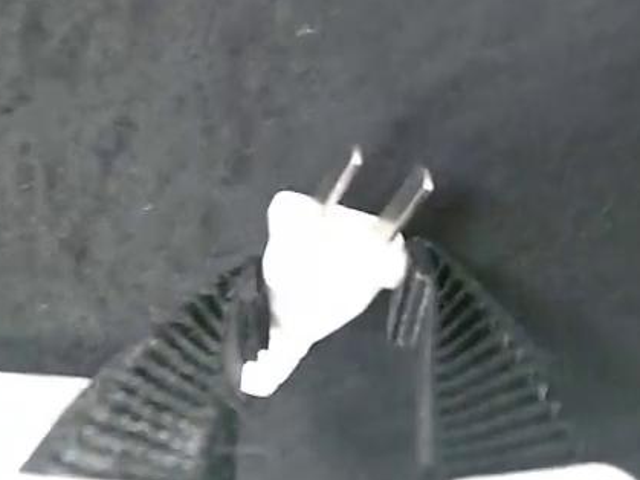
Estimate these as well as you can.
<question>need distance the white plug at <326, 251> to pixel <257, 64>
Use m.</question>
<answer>0.036</answer>
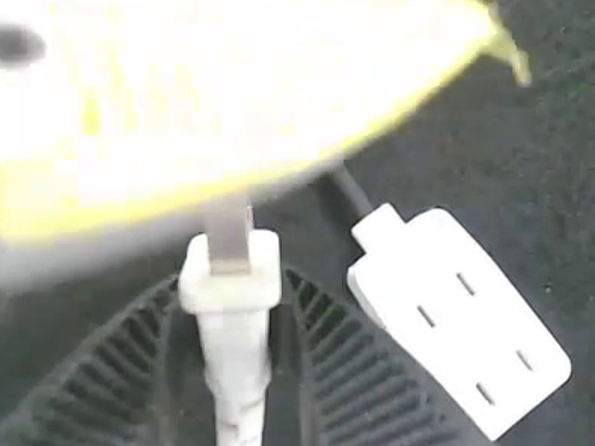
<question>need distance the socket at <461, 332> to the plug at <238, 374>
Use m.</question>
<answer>0.059</answer>
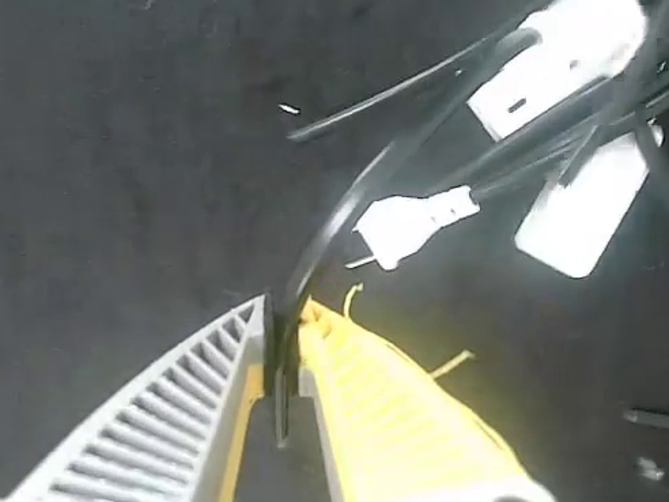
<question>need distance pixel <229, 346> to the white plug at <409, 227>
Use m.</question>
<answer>0.097</answer>
